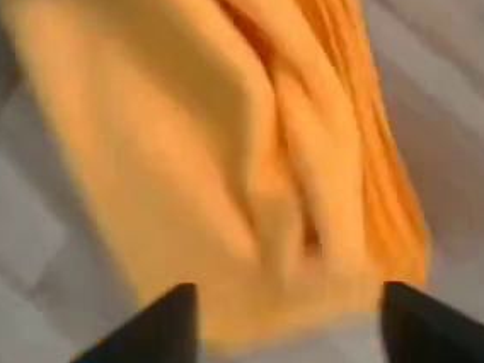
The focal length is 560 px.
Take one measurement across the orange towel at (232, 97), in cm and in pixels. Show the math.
Physical size ≈ 10.4 cm
Endpoints: (61, 151), (371, 54)
Size in the image = √((371 − 61)² + (151 − 54)²) = 325 px
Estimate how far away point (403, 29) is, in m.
0.155
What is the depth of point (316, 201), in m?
0.153
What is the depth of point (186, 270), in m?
0.181
